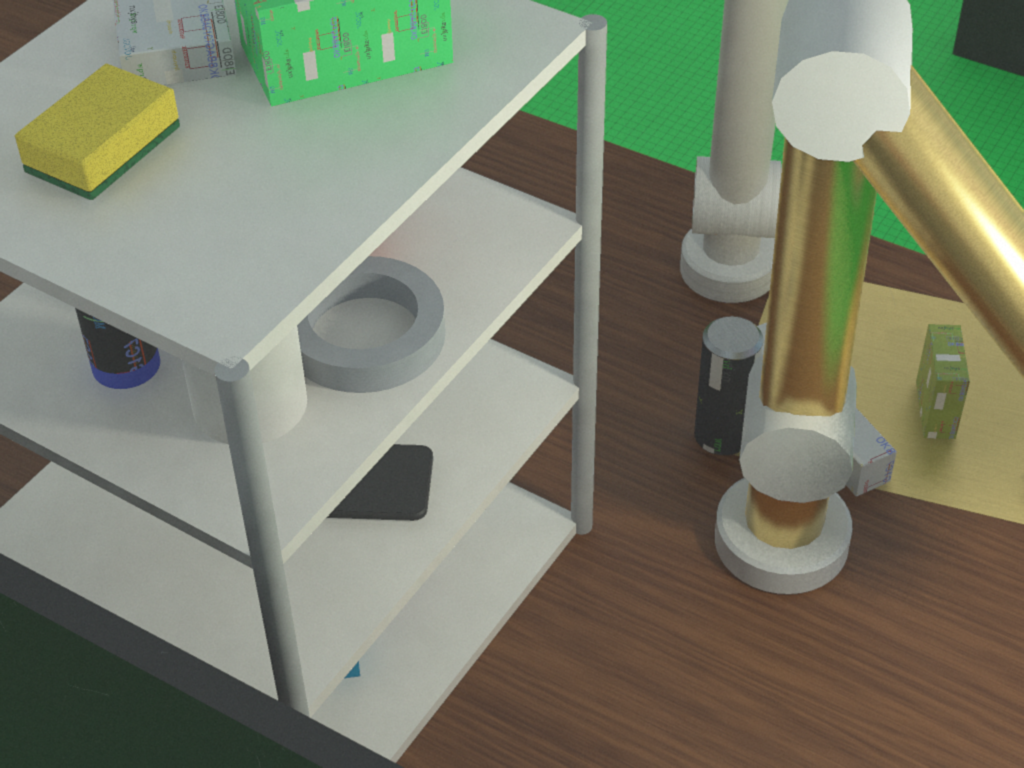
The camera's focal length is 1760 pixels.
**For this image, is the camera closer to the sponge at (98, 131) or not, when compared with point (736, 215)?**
yes

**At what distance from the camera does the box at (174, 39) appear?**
113.1 cm

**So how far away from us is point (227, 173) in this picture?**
108.0 cm

